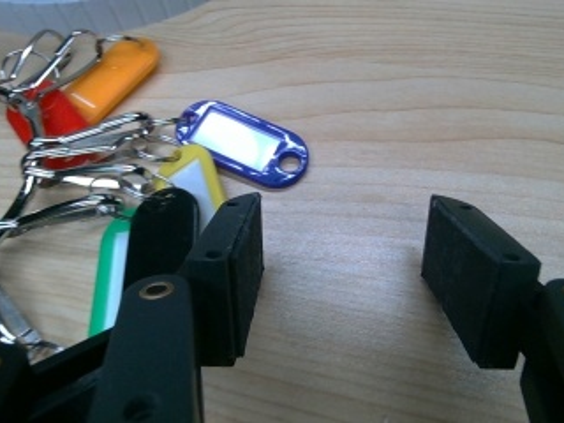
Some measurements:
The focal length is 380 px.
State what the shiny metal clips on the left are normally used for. Clipping or attaching things
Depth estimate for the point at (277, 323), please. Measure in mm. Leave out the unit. 105
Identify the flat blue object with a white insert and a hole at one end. It is a key tag.
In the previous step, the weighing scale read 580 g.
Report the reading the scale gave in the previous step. 580 g
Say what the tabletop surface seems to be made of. Wood or wood-look laminate
